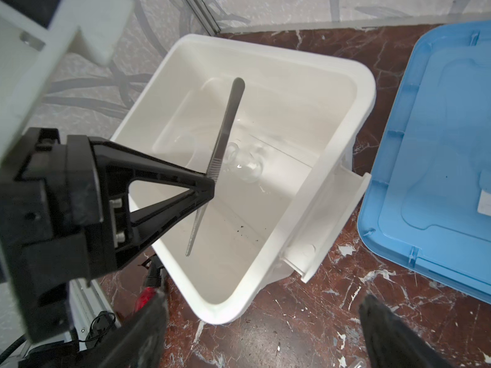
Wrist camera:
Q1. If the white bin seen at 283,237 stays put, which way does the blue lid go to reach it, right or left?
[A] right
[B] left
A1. [B]

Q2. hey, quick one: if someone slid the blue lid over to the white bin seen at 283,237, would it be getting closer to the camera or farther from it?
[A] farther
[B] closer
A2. [B]

